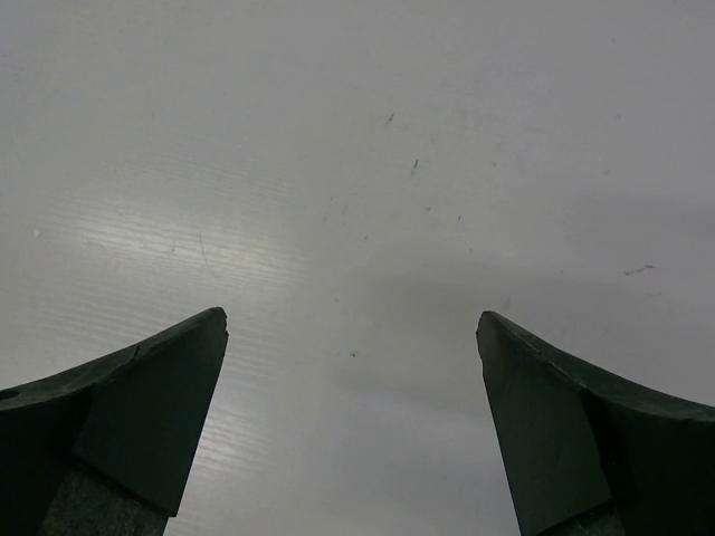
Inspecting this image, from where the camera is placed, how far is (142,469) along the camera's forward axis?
0.096 metres

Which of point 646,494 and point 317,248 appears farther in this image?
point 317,248

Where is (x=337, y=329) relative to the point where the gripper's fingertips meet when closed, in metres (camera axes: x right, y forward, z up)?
(-0.011, 0.110, -0.019)

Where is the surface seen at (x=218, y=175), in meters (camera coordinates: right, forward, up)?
(-0.093, 0.277, 0.057)

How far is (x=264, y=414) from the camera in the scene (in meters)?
0.252

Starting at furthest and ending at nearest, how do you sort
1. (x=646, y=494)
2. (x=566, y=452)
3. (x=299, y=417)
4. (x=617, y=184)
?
(x=617, y=184) > (x=299, y=417) > (x=566, y=452) > (x=646, y=494)

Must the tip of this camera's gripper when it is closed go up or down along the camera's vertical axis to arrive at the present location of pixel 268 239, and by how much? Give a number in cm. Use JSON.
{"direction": "up", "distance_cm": 3.5}

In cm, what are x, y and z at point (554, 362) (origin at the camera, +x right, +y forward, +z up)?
(4.2, 9.7, -2.1)

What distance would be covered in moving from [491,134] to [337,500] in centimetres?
23.7

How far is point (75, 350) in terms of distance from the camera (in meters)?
0.260

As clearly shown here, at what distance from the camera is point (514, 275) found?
263 mm

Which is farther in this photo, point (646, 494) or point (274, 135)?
point (274, 135)

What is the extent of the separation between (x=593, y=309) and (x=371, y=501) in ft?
0.557

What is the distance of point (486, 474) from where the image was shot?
0.803 feet

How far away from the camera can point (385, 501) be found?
24.3 cm

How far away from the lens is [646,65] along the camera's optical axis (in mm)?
285

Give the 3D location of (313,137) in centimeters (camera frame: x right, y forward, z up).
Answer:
(-3.4, 28.0, 8.2)

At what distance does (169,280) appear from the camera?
26.6cm

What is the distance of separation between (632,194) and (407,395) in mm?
186

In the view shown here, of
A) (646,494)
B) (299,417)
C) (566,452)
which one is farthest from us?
(299,417)

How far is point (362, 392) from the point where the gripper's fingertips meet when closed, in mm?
118

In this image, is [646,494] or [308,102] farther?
[308,102]

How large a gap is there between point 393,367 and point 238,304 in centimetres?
10.0

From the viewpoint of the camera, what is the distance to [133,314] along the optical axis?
0.864ft

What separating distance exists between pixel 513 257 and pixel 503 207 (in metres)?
0.032

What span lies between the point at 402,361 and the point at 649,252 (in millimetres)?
164

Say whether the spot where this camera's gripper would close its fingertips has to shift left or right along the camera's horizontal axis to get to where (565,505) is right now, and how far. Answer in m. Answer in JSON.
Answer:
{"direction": "right", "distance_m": 0.043}
